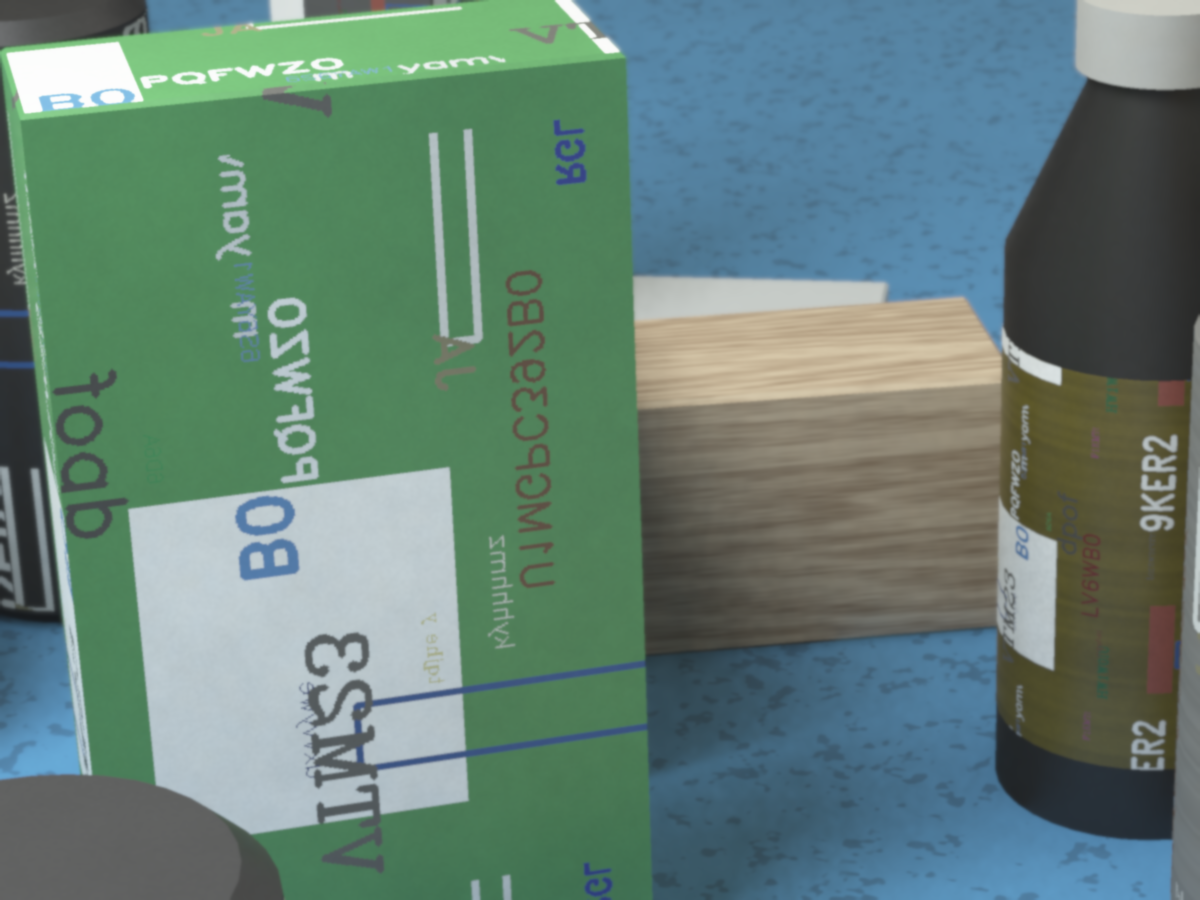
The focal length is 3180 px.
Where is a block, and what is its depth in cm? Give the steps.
Pixel: (817, 475)
Edge pixels: (809, 308), (833, 640)
Size in the image = √((833 - 809)² + (640 - 308)²) = 333 px
Physical size ≈ 7.2 cm
Depth = focal length · physical size / size in the image = 3180 · 7.2 / 333 = 68.8 cm
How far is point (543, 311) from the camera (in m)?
0.495
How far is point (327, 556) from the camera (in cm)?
50.1
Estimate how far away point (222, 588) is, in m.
0.499
